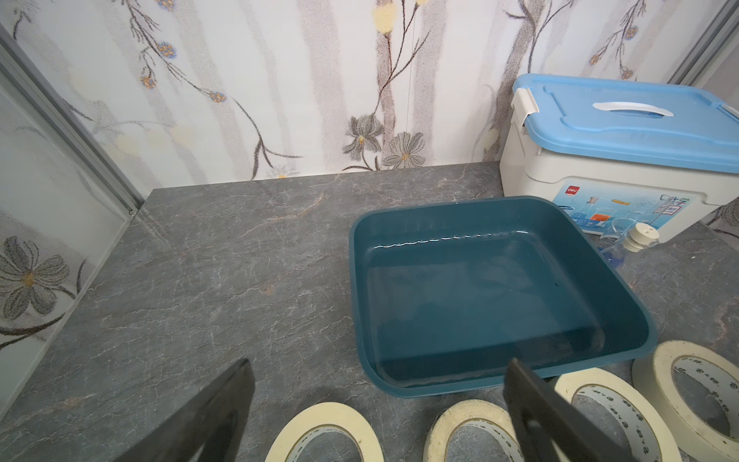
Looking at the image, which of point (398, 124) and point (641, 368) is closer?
point (641, 368)

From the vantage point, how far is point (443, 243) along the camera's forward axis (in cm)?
45.0

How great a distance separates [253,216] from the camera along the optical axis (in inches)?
19.67

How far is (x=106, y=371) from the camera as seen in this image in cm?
32.5

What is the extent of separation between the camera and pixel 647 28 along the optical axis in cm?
49.8

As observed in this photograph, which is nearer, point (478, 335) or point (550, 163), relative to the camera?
point (478, 335)

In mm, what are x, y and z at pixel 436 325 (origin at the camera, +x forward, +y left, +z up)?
(359, -84, -127)

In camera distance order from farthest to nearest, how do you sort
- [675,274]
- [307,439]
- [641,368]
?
[675,274] → [641,368] → [307,439]

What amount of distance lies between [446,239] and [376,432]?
0.931 ft

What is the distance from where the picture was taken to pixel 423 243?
45.0cm

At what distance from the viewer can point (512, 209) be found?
443 mm

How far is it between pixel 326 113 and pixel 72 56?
0.388m

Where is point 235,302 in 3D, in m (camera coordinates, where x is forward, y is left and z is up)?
(0.386, 0.211, -0.103)

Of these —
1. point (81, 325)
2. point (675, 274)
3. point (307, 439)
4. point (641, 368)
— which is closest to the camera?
point (307, 439)

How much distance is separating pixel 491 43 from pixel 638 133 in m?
0.275

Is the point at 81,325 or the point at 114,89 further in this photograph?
the point at 114,89

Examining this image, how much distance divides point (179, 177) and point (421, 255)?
0.528 metres

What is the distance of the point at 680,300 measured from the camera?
390 millimetres

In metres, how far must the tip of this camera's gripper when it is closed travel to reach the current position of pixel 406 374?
0.259

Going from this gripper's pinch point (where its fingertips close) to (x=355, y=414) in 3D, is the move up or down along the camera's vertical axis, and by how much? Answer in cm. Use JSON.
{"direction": "down", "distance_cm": 13.1}

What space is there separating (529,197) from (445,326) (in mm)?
247

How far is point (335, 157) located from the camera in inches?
22.62

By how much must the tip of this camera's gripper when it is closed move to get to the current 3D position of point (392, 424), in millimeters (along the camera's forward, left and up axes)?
(197, -18, -158)

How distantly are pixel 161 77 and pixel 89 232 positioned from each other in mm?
292

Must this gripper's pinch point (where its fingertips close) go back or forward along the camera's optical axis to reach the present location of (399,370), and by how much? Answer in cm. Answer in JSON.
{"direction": "forward", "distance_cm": 22.9}

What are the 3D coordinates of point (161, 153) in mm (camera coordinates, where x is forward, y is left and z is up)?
(511, 426, 138)

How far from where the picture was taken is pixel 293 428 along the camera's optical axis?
0.261 meters
